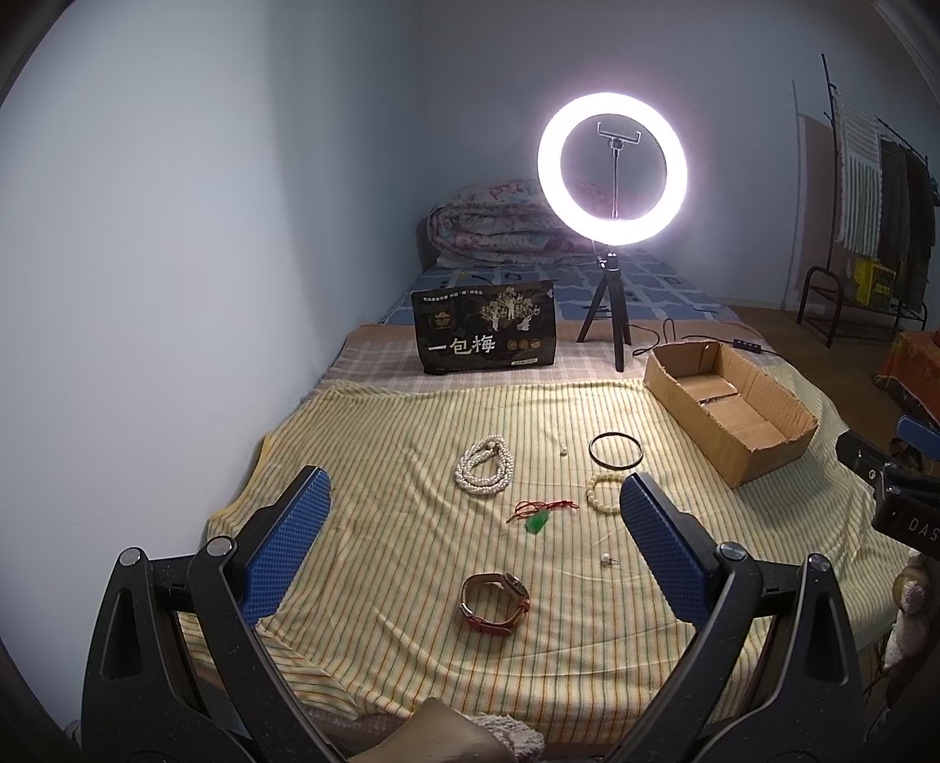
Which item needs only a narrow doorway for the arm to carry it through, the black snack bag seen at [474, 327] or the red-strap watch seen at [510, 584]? the red-strap watch
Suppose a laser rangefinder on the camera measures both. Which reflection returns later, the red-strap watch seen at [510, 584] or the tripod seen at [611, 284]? the tripod
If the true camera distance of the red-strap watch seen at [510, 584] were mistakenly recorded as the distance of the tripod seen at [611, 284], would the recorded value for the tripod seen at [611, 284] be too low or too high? too low
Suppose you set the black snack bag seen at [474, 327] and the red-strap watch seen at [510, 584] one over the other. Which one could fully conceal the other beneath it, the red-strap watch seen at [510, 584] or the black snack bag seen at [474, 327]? the black snack bag
